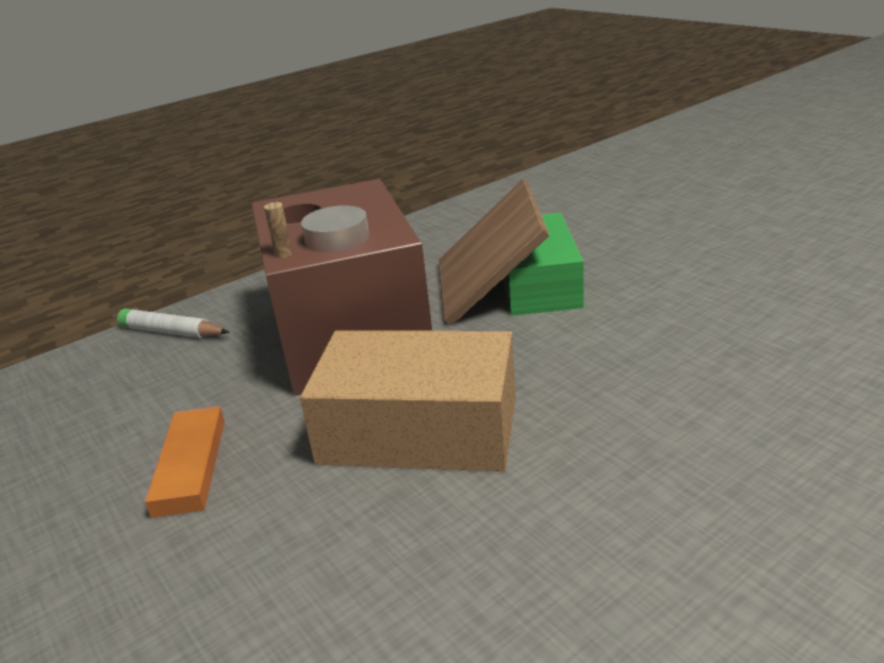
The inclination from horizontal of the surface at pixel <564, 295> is 90°.
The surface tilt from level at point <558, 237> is 0°.
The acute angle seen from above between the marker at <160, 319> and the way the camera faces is 65°.
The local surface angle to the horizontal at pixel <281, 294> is 90°.
